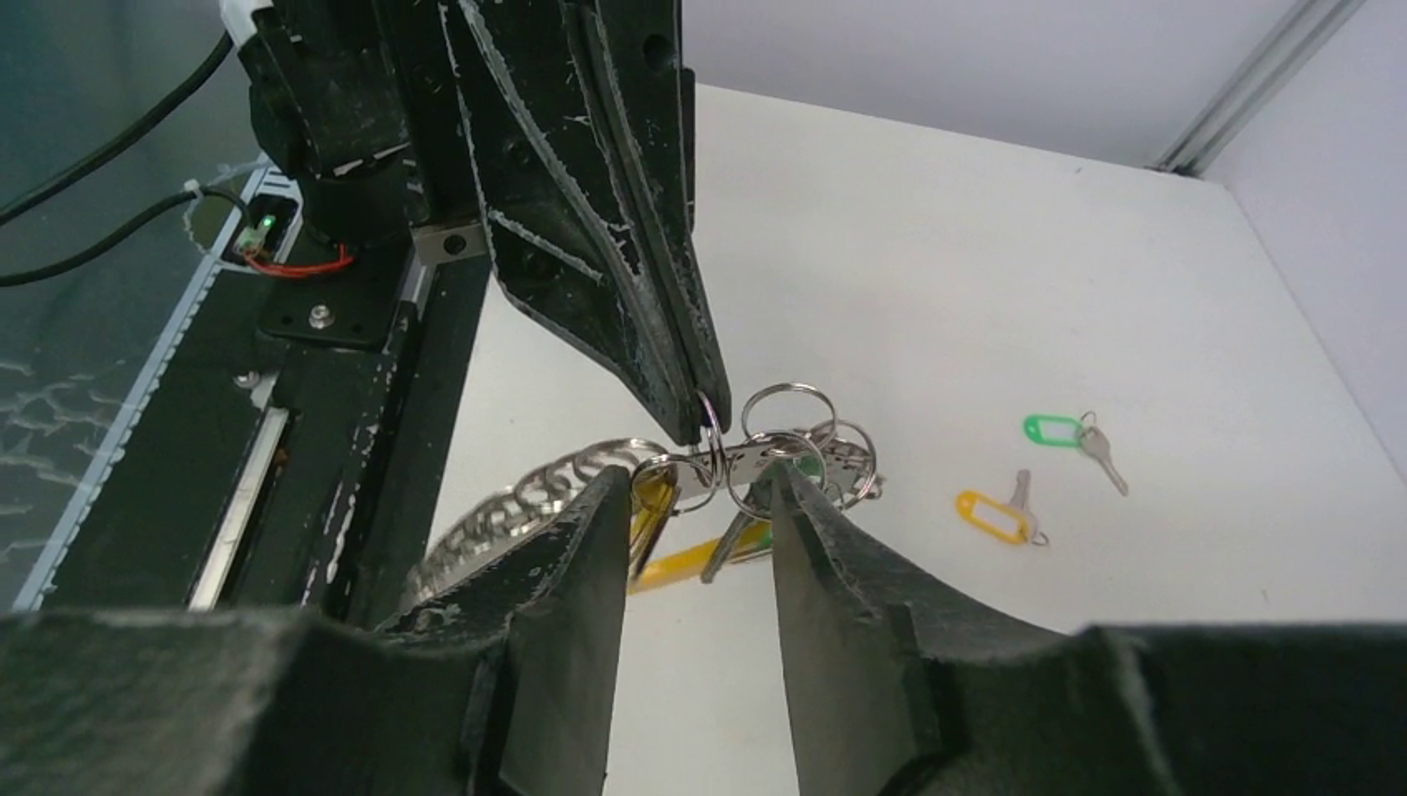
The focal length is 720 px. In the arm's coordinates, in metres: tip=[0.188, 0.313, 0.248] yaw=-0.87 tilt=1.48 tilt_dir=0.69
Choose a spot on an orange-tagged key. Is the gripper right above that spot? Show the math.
Orange-tagged key: pixel (984, 513)
Spot straight below the gripper: (620, 706)
Gap right in the image ≈ 0.224 m
Gap up in the image ≈ 0.123 m
Image right, in the arm's axes = (cos(yaw), sin(yaw)) = (cos(-0.87), sin(-0.87)) = (0.645, -0.764)
Image up, in the arm's axes = (-sin(yaw), cos(yaw)) = (0.764, 0.645)
Move = gap right * image right + gap up * image up = 0.224 * (0.645, -0.764) + 0.123 * (0.764, 0.645) = (0.238, -0.092) m
New position = tip + move = (0.188, 0.313) + (0.238, -0.092) = (0.426, 0.221) m
Distance to move = sqrt(0.238^2 + (-0.092)^2) = 0.255 m
Lined up (within 0.02 m)? 0.255 >= 0.02, so no
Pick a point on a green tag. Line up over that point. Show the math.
Green tag: pixel (1052, 430)
Spot straight below the gripper: (620, 706)
Gap right in the image ≈ 0.293 m
Gap up in the image ≈ 0.192 m
Image right, in the arm's axes = (cos(yaw), sin(yaw)) = (cos(-0.87), sin(-0.87)) = (0.645, -0.764)
Image up, in the arm's axes = (-sin(yaw), cos(yaw)) = (0.764, 0.645)
Move = gap right * image right + gap up * image up = 0.293 * (0.645, -0.764) + 0.192 * (0.764, 0.645) = (0.336, -0.100) m
New position = tip + move = (0.188, 0.313) + (0.336, -0.100) = (0.524, 0.213) m
Distance to move = sqrt(0.336^2 + (-0.100)^2) = 0.351 m
Lined up before moving (within 0.02 m)? 0.351 >= 0.02, so no
